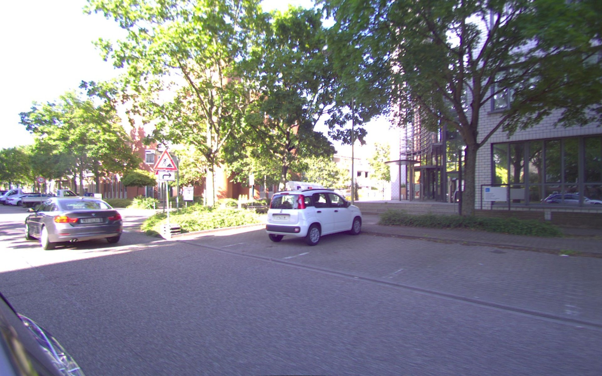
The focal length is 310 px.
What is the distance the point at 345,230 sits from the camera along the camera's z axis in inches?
385

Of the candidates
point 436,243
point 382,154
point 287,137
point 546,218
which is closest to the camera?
point 436,243

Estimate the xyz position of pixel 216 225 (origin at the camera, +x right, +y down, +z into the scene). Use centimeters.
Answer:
(-314, 147, 1224)

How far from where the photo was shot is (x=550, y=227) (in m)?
8.87

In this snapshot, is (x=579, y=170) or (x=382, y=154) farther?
(x=382, y=154)

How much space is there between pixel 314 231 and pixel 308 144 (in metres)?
8.30

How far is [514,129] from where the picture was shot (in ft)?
40.8

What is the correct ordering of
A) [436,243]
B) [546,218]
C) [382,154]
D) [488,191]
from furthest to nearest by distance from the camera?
1. [382,154]
2. [488,191]
3. [546,218]
4. [436,243]

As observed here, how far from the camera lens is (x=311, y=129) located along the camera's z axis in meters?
14.1

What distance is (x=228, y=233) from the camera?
11.3 m

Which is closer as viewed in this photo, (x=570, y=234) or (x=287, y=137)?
(x=570, y=234)

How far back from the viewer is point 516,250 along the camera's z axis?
24.3 ft

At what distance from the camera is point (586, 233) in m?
9.06

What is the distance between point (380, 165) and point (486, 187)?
2880 centimetres

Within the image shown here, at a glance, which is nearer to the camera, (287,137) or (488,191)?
(488,191)

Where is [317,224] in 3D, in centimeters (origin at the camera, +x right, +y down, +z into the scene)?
(60, 103, 875)

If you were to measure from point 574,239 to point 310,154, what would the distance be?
14.0m

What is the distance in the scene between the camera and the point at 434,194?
21.9m

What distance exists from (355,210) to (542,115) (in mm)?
7844

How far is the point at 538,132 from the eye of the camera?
13801mm

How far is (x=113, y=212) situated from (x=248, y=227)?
5617mm

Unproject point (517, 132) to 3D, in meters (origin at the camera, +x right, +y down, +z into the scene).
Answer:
(10.09, -2.40, 14.25)

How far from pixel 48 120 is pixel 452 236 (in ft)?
99.8
